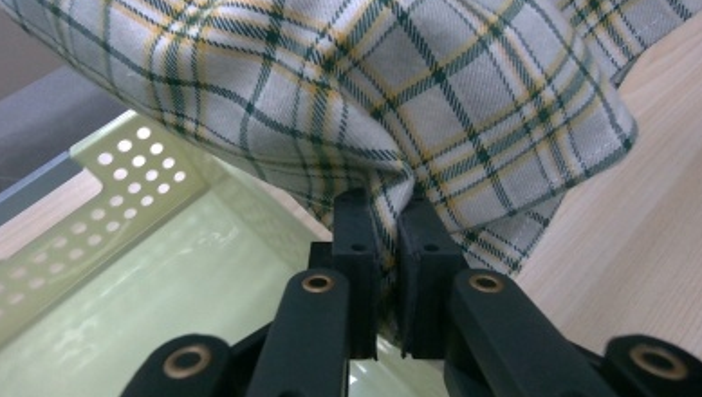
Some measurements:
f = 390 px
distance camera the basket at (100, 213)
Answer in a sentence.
I'd say 277 mm.
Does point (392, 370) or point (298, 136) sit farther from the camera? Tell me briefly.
Point (392, 370), by depth.
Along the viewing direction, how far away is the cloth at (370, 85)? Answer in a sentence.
The cloth at (370, 85) sits about 80 mm away.
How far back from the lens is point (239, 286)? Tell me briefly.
Roughly 264 mm.
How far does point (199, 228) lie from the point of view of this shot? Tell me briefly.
Maybe 299 mm.
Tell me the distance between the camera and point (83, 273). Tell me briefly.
287 mm.
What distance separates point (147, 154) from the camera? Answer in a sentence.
That's 280 mm.
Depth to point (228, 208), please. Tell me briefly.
Estimated at 306 mm.
